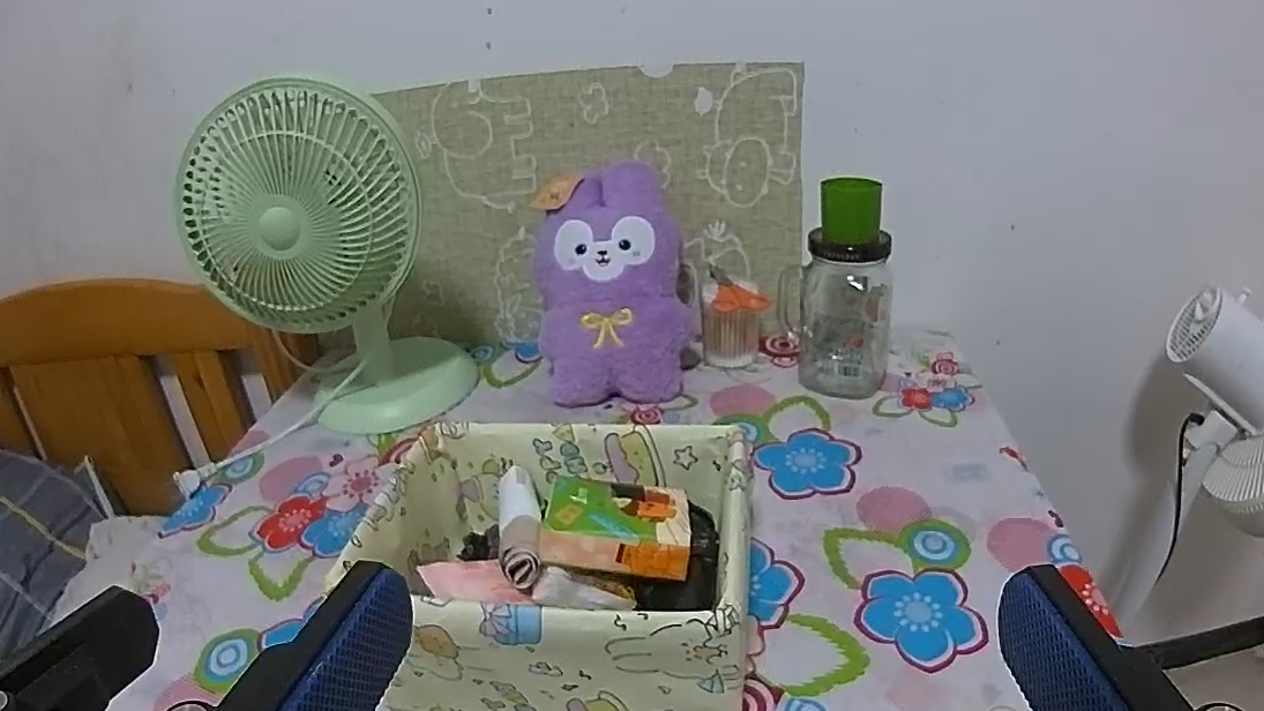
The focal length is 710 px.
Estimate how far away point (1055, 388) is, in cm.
78.1
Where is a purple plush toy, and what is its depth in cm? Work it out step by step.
Position in the image: (615, 323)
Endpoints: (540, 291), (677, 278)
Size in the image = sqrt((677 - 540)^2 + (291 - 278)^2) = 138 px
Actual size ≈ 12.5 cm
Distance from the camera = focal length * actual size / size in the image = 710 * 12.5 / 138 = 64.3 cm
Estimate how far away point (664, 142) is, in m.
0.67
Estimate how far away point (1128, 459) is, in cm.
82.9
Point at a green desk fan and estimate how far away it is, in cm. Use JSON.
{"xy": [294, 182], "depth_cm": 45.8}
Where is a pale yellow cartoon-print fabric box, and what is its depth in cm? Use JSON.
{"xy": [480, 663], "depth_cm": 29.4}
